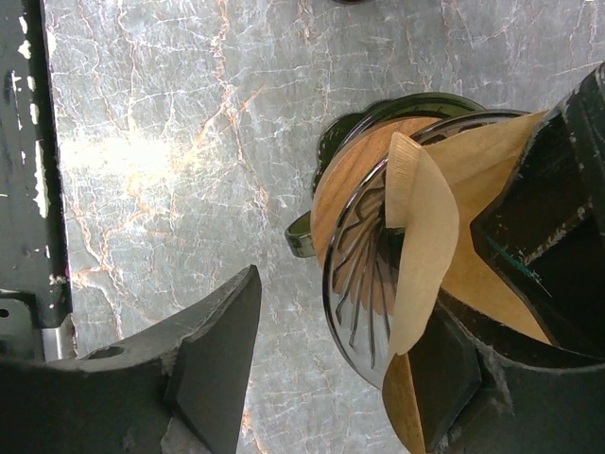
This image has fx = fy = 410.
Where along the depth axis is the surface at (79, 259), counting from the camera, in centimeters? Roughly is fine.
approx. 27 centimeters

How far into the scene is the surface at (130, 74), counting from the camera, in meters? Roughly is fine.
approx. 0.24 meters

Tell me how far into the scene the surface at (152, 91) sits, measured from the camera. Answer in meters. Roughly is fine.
approx. 0.25 meters

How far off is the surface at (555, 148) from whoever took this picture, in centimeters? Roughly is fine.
approx. 9 centimeters

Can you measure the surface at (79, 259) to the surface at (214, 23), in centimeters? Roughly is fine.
approx. 17 centimeters

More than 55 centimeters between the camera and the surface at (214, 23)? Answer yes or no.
no

